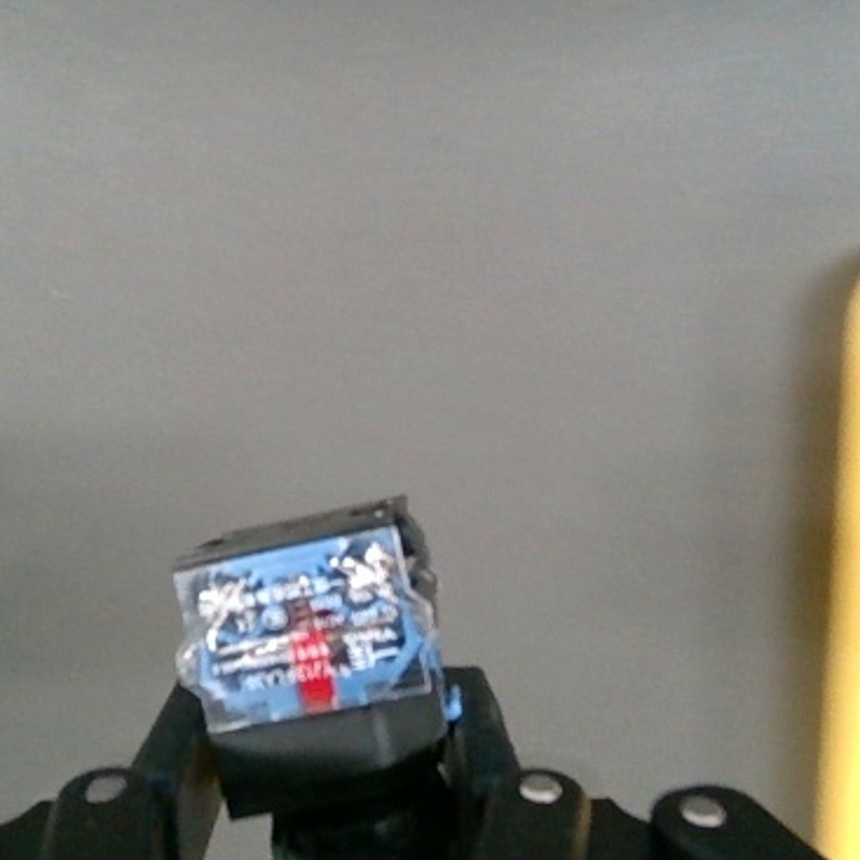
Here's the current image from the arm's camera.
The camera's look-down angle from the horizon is 76 degrees.
